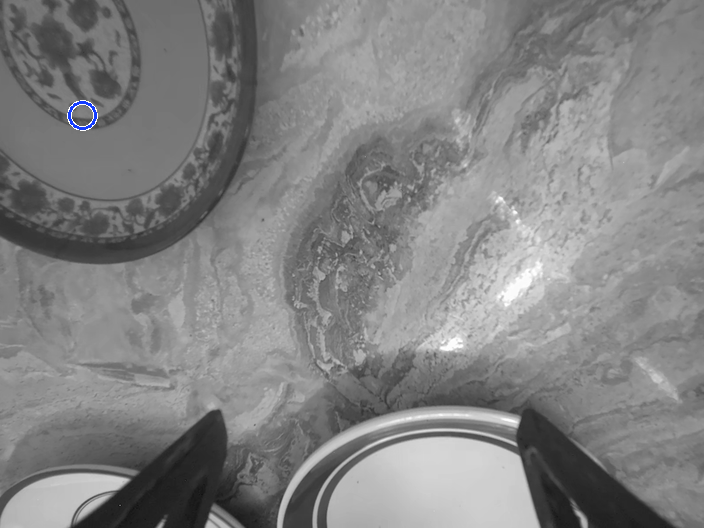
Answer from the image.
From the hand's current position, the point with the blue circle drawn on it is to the left.
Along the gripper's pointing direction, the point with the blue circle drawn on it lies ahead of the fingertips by 66 mm.
